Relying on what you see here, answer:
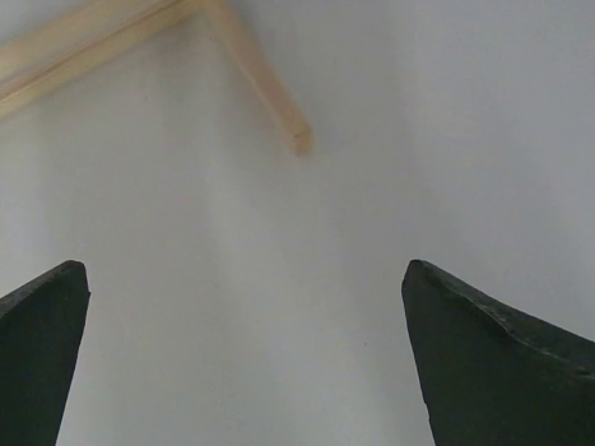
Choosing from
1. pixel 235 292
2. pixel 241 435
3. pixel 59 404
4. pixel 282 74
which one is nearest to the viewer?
pixel 59 404

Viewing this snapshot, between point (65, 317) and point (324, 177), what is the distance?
213 millimetres

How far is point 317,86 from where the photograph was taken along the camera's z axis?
0.341 meters

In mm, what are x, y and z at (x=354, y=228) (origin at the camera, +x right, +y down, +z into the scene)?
(31, 3, 310)

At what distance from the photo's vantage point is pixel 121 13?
36.4 centimetres

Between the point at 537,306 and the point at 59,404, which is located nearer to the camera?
the point at 59,404

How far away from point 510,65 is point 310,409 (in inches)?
9.08

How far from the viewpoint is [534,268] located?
29.8 cm

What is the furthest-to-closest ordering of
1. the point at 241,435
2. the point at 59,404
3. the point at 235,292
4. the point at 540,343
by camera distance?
the point at 235,292, the point at 241,435, the point at 59,404, the point at 540,343

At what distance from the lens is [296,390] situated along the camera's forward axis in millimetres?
284

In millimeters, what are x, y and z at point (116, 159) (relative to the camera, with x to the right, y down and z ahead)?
(-113, -39, 333)

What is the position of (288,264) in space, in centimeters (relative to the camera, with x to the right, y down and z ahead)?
(-0.6, 2.3, 30.6)

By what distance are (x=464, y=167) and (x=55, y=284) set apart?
25.1 cm

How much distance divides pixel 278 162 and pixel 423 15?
13.5 centimetres

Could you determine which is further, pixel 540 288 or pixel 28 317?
pixel 540 288

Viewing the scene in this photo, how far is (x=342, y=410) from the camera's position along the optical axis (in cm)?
28.0

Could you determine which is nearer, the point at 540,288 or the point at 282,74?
the point at 540,288

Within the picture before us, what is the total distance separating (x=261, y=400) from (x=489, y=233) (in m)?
0.150

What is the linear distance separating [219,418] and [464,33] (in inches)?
10.57

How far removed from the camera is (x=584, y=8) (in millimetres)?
347

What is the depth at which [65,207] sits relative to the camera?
0.325 metres

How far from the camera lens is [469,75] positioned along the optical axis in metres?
0.336

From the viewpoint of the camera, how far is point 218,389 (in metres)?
0.286
